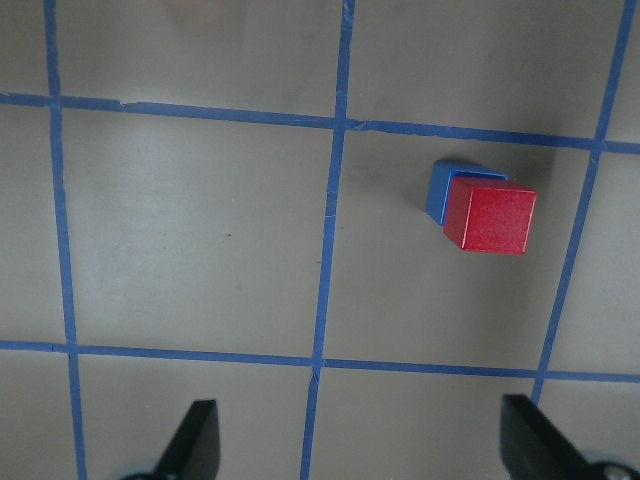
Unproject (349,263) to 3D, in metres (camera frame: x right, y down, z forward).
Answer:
(0.026, 0.023, 0.447)

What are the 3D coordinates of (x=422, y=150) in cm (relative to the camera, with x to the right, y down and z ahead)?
(9.0, -8.1, 41.9)

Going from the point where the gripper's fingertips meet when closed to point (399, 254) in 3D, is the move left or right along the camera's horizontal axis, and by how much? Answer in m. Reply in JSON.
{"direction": "right", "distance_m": 0.063}

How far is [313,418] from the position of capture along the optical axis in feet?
1.626

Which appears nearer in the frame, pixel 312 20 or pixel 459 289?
pixel 312 20

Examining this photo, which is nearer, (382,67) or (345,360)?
(382,67)

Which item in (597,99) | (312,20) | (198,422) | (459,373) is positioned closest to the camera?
(198,422)

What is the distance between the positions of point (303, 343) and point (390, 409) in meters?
0.122

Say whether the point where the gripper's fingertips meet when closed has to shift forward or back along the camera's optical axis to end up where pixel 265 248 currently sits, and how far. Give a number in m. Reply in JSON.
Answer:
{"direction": "forward", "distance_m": 0.280}

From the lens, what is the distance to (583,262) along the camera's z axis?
1.495 ft

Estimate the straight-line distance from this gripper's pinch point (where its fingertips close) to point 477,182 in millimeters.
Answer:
240

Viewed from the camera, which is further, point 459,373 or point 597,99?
point 459,373

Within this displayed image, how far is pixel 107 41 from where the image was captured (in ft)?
1.260

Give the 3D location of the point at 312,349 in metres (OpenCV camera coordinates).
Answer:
(-0.010, 0.111, 0.472)

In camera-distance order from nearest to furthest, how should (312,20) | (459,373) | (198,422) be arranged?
1. (198,422)
2. (312,20)
3. (459,373)

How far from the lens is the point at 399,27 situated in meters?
0.389

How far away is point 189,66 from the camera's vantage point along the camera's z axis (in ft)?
1.286

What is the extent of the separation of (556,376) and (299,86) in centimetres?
39.6

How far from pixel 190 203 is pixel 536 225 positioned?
32.6 centimetres

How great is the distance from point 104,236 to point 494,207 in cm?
34.0

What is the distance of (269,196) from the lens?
0.426 m

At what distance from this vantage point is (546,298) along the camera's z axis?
46.5 cm

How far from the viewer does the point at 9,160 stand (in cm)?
40.8

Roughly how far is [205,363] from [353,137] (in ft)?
0.879

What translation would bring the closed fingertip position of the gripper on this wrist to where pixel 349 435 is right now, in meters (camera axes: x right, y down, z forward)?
(0.018, 0.154, 0.343)

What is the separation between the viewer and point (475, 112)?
41.1 centimetres

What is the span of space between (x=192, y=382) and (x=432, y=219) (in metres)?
0.292
